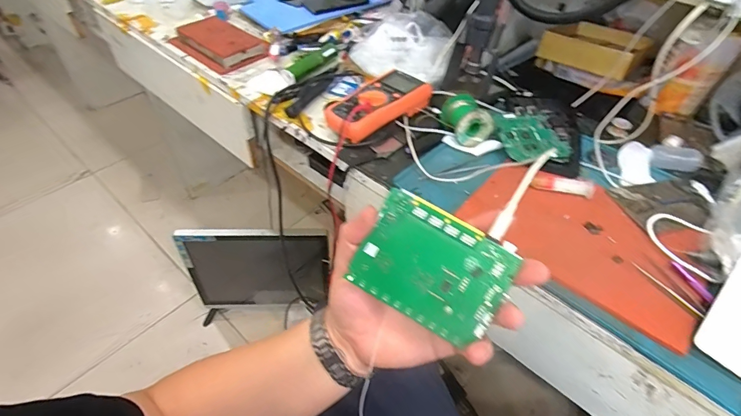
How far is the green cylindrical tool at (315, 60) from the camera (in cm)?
80.4
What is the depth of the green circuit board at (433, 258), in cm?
29.9
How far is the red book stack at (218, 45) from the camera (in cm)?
84.5
